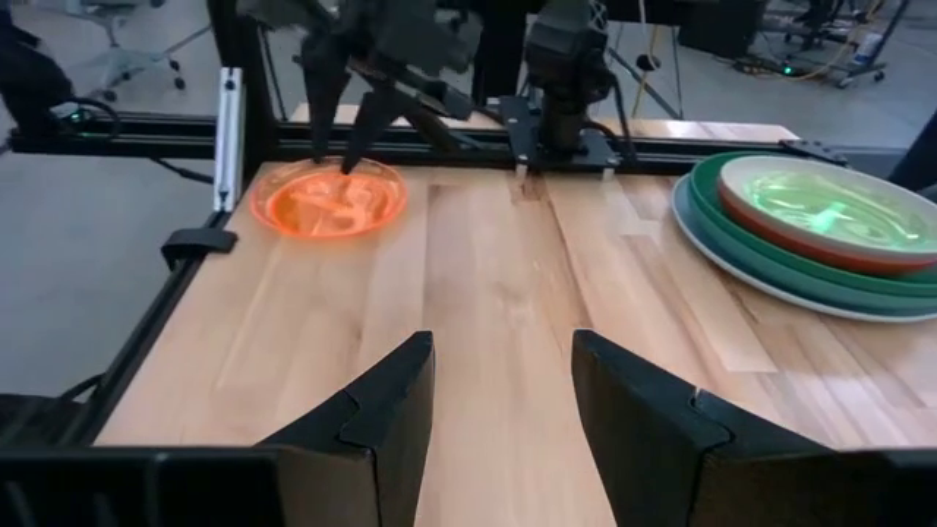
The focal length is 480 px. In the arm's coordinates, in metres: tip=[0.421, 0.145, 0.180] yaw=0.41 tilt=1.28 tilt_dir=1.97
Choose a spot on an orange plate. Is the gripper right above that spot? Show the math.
Orange plate: at (314, 202)
Spot straight below the gripper: below the picture
Offset right in the picture: about -0.158 m
Offset up in the picture: about 0.351 m
Picture right, in the arm's axes = (cos(yaw), sin(yaw)) = (cos(0.41), sin(0.41)) = (0.917, 0.399)
Picture up, in the arm's axes = (-sin(yaw), cos(yaw)) = (-0.399, 0.917)
Move = offset right * picture right + offset up * picture up = -0.158 * (0.917, 0.399) + 0.351 * (-0.399, 0.917) = (-0.285, 0.259) m
Goal = tip + move = (0.421, 0.145) + (-0.285, 0.259) = (0.136, 0.404) m
Distance to move = sqrt((-0.285)^2 + 0.259^2) = 0.385 m
Lined up (within 0.02 m)? 0.385 >= 0.02, so no
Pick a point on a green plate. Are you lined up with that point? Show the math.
Green plate: at (915, 284)
Spot straight below the gripper: below the picture
Offset right in the picture: about 0.353 m
Offset up in the picture: about 0.214 m
Picture right, in the arm's axes = (cos(yaw), sin(yaw)) = (cos(0.41), sin(0.41)) = (0.917, 0.399)
Picture up, in the arm's axes = (-sin(yaw), cos(yaw)) = (-0.399, 0.917)
Move = offset right * picture right + offset up * picture up = 0.353 * (0.917, 0.399) + 0.214 * (-0.399, 0.917) = (0.238, 0.337) m
Goal = tip + move = (0.421, 0.145) + (0.238, 0.337) = (0.659, 0.482) m
Distance to move = sqrt(0.238^2 + 0.337^2) = 0.413 m
Lined up (within 0.02 m)? 0.413 >= 0.02, so no
